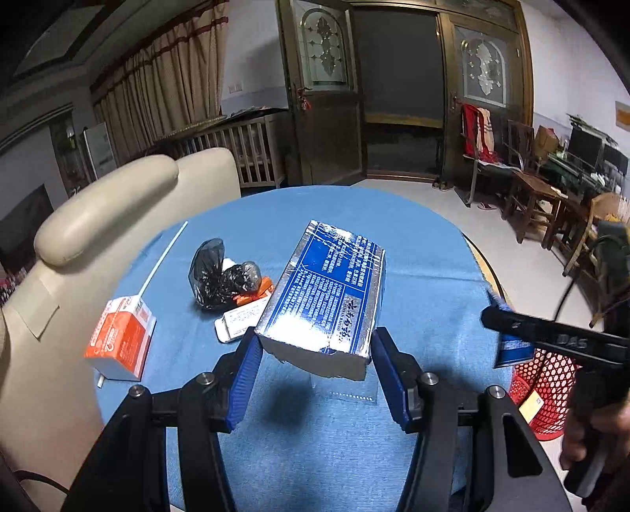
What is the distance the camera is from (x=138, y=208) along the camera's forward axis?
0.568 metres

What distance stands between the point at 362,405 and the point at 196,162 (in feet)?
3.170

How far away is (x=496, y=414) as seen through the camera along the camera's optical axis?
0.155ft

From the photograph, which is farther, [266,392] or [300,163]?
[300,163]

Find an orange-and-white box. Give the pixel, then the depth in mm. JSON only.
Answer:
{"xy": [121, 342], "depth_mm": 274}

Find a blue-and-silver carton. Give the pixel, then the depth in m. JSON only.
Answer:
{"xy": [326, 299], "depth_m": 0.118}

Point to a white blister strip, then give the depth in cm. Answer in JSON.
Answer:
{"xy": [240, 321], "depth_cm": 35.5}

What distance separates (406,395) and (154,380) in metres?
0.388

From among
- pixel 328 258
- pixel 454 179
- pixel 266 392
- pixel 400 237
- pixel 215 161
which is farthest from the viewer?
pixel 454 179

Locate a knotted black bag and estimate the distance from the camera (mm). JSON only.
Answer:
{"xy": [221, 275], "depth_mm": 383}

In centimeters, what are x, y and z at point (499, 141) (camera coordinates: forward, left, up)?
(179.6, -203.0, 141.0)

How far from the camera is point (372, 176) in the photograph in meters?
2.656

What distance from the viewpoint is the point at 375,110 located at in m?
2.206

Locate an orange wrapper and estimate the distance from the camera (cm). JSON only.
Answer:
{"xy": [265, 286], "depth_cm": 40.2}

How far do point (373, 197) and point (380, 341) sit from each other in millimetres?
685

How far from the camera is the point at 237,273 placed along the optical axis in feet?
1.258

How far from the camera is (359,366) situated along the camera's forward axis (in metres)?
0.106

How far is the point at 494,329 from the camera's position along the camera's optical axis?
0.539ft

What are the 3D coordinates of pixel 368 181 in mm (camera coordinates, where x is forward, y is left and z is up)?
(2582, -612, 999)

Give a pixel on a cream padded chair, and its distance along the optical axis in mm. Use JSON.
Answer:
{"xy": [117, 205], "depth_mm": 481}

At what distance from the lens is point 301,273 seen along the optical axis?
124 millimetres

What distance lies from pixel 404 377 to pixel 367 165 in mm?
2998

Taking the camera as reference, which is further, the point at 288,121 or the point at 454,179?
the point at 454,179
